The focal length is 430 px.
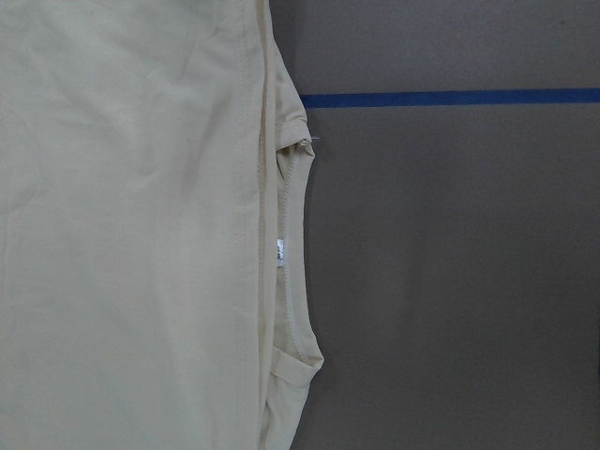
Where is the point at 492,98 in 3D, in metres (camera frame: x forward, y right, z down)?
(0.308, 0.136, -0.089)

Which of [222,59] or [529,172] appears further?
[222,59]

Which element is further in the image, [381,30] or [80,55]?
[80,55]

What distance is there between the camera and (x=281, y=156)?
32.7 centimetres

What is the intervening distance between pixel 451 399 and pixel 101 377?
0.868 feet

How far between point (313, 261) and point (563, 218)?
178 mm

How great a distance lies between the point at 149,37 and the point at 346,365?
29.5 centimetres

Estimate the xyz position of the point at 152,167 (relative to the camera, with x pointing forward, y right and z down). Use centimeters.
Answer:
(33.3, -11.4, -4.3)

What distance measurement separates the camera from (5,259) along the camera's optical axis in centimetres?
34.8

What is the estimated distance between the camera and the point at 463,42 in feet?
1.02

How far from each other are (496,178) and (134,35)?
29.8cm

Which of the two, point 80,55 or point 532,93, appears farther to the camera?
point 80,55

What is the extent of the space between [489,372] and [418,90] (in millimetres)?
208

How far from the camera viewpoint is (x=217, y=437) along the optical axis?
325 millimetres

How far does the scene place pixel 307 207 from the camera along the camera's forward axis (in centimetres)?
32.4

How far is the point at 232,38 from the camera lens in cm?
33.1

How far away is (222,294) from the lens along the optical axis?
0.33 m

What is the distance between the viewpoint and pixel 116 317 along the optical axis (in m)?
0.34

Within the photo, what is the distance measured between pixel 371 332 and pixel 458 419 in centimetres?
8.6

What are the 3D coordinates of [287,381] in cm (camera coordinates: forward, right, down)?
(32.0, -1.0, 11.6)

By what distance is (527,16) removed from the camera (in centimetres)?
30.5
